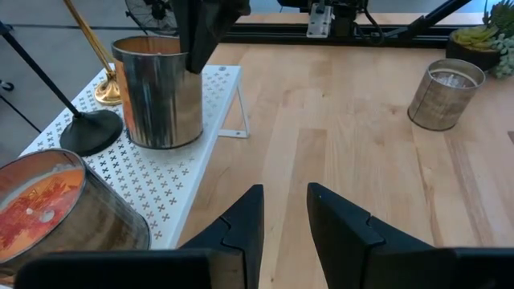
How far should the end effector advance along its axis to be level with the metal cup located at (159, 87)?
12.1 centimetres

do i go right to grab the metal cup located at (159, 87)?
No

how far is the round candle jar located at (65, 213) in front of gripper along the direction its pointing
1.8 centimetres

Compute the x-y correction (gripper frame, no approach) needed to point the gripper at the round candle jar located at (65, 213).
Left: 11.1 centimetres; down: 2.3 centimetres

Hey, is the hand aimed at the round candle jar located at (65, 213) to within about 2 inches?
No

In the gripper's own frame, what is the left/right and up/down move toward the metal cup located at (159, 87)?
Left: 9.3 centimetres; up: 2.8 centimetres

